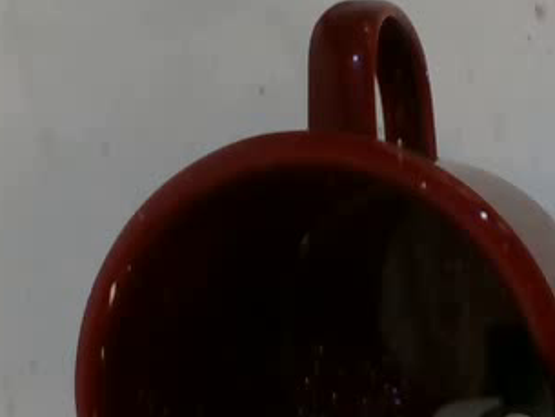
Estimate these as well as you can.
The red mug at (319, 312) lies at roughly 0.251 m from the camera.
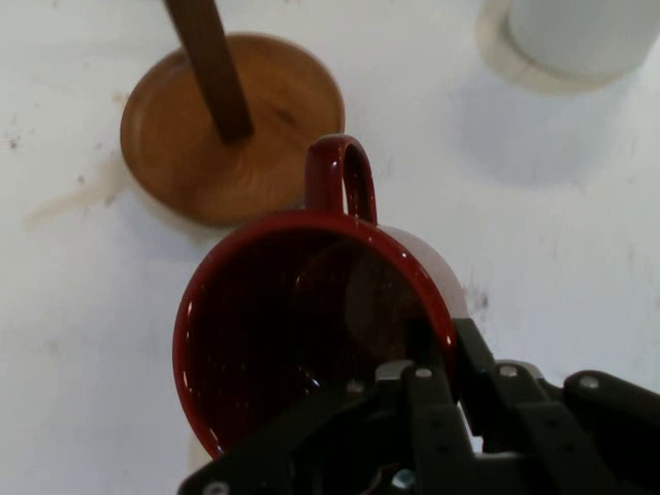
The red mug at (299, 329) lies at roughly 0.250 m from the camera.
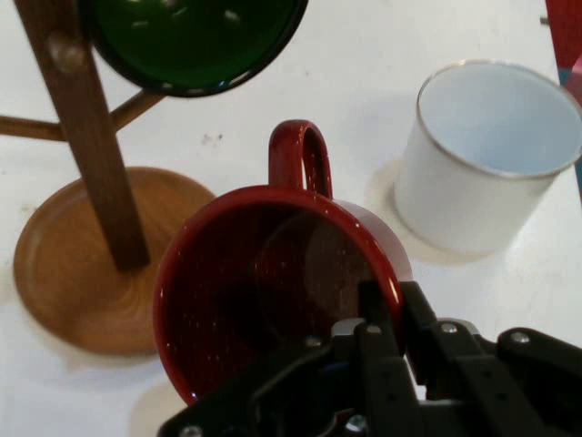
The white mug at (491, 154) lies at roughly 0.354 m from the camera.
